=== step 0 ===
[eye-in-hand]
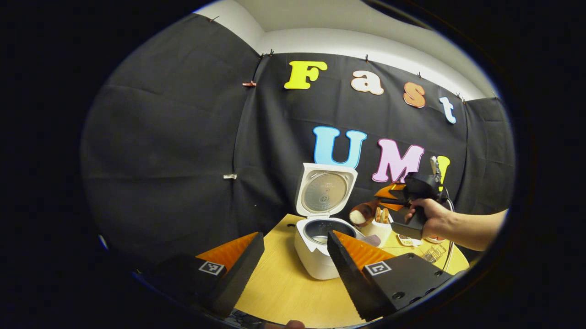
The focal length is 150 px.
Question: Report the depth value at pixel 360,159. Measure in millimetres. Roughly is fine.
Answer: 831 mm.

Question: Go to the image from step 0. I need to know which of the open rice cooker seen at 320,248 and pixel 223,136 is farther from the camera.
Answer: Pixel 223,136.

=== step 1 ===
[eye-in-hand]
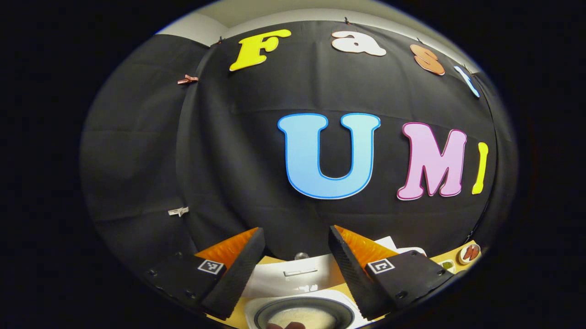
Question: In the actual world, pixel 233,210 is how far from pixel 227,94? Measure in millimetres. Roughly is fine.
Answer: 576 mm.

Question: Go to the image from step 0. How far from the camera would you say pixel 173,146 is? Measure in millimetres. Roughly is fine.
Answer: 499 mm.

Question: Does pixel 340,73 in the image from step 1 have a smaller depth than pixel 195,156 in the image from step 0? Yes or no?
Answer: Yes.

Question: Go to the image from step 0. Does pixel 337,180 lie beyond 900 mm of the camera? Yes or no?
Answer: No.

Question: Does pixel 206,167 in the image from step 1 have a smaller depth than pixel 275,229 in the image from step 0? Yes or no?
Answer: Yes.

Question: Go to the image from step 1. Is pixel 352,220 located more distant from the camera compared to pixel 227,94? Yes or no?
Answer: No.

